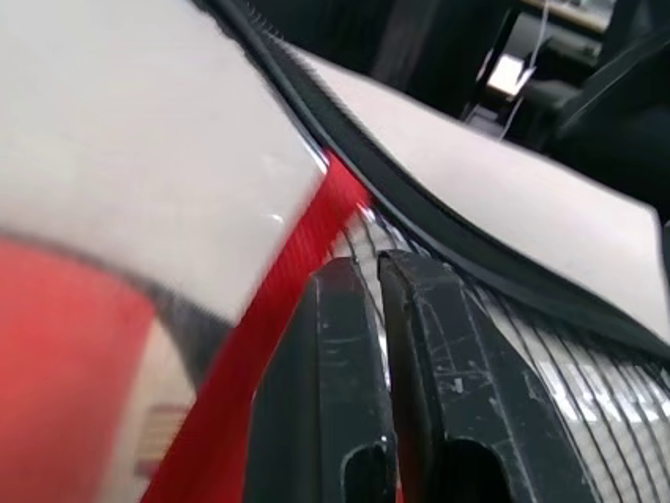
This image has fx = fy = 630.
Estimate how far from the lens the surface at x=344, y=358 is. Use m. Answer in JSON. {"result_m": 0.070}
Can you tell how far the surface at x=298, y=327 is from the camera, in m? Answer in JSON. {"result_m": 0.076}
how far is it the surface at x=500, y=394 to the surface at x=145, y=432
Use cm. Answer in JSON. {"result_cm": 13.7}
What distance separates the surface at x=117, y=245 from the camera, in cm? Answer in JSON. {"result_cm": 24.5}
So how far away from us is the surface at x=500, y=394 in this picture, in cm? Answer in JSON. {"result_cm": 6.8}
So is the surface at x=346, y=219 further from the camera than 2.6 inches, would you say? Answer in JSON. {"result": true}
